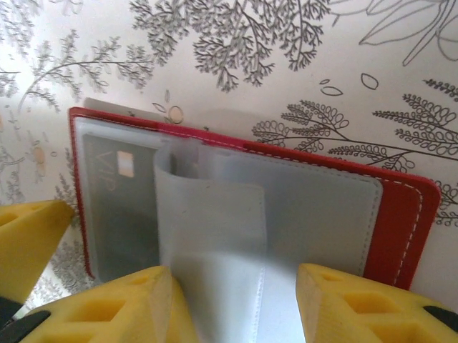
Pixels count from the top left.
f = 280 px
If we want the wallet at (x=231, y=211) and the thin credit card at (x=119, y=171) less likely to touch, which way should the wallet at (x=231, y=211) be nudged sideways in the picture, left or right?
Answer: right
Leave the rightmost of the two items and take the other. Which one gets taken, the thin credit card at (x=119, y=171) or the wallet at (x=231, y=211)?
Answer: the thin credit card
